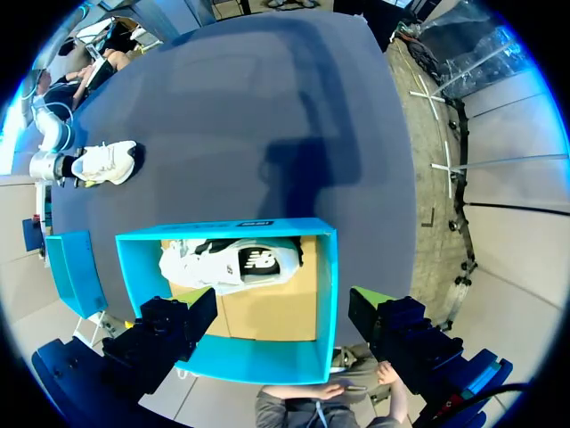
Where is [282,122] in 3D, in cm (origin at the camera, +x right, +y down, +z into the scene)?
(-0.2, -19.3, 34.7)

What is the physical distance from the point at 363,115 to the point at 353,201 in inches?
7.56

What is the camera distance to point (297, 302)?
1.226ft

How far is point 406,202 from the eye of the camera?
0.350 metres

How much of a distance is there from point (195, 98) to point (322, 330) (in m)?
0.571

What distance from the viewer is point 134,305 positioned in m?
0.253

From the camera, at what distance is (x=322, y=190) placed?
0.356 metres

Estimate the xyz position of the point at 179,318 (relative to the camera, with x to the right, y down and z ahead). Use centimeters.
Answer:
(-4.2, 4.1, 6.0)

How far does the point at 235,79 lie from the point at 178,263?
414 millimetres

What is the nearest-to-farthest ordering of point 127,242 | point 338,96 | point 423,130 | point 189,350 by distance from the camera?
1. point 189,350
2. point 127,242
3. point 338,96
4. point 423,130

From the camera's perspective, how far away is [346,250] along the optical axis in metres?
0.365

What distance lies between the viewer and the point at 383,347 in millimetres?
61

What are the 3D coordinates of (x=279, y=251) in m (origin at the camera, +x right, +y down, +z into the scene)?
(-0.006, 0.048, 0.263)

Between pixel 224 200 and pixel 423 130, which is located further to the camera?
pixel 423 130

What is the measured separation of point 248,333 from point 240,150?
41.3 centimetres

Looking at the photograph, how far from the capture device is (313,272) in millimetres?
368

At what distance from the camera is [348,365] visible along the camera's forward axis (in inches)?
33.34

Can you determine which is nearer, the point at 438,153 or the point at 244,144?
the point at 244,144

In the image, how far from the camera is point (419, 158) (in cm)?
104.7

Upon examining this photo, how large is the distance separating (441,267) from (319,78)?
162.3cm

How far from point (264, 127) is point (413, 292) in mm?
1528

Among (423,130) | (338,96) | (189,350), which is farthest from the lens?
(423,130)
